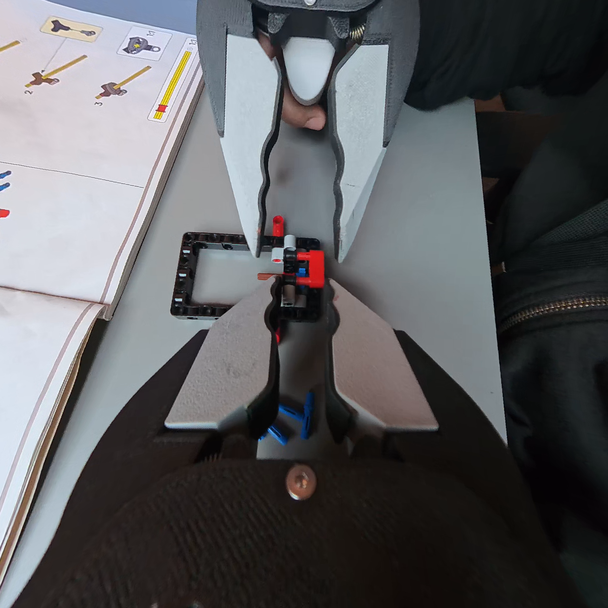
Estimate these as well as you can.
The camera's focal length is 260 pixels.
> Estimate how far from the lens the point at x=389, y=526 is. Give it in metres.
0.044 metres
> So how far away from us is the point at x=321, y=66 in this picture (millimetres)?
140 millimetres
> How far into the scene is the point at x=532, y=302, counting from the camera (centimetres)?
16.8 centimetres
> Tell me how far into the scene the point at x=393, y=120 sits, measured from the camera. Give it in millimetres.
126 millimetres
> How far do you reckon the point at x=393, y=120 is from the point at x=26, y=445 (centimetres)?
23.1 centimetres
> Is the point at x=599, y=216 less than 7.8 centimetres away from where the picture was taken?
no
